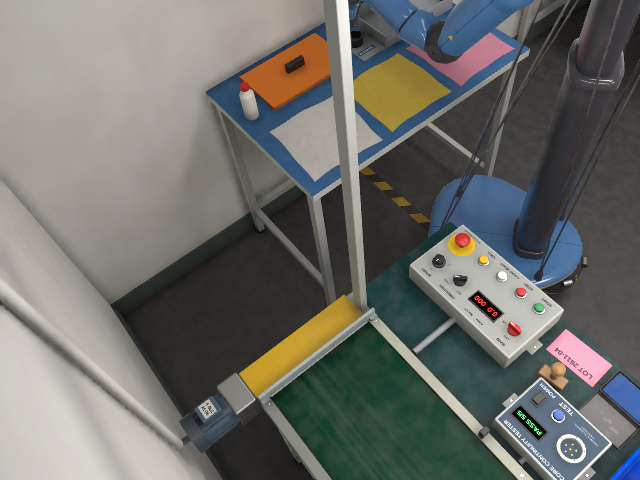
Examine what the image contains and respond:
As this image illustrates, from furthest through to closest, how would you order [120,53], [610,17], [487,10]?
[120,53], [610,17], [487,10]

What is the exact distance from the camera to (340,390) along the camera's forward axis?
138.0cm

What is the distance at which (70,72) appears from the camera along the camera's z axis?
1612mm

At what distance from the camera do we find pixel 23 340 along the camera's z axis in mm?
734

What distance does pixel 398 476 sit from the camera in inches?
49.79

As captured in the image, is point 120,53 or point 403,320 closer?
point 403,320

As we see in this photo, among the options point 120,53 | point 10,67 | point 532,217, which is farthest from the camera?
point 532,217

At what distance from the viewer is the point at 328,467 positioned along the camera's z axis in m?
1.289

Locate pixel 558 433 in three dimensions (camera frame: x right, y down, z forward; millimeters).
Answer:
(506, 410, 1245)

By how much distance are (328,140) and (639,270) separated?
141.7cm

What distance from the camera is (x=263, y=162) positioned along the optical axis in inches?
93.79

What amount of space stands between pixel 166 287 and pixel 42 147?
925mm

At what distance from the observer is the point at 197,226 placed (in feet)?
7.809

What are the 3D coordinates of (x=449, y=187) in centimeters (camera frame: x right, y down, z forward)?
(50.7, -20.6, 230.0)

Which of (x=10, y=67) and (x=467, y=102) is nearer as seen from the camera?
(x=10, y=67)

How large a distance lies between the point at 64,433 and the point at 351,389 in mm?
834

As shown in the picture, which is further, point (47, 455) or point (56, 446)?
point (56, 446)

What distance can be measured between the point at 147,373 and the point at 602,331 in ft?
5.420

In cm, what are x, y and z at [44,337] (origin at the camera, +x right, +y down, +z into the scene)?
(-40.2, 14.2, 85.7)

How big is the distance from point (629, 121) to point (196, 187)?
2014 mm

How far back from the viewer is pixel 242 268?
8.212 feet

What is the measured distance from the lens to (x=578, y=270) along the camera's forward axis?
7.095 feet

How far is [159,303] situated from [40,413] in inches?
74.18
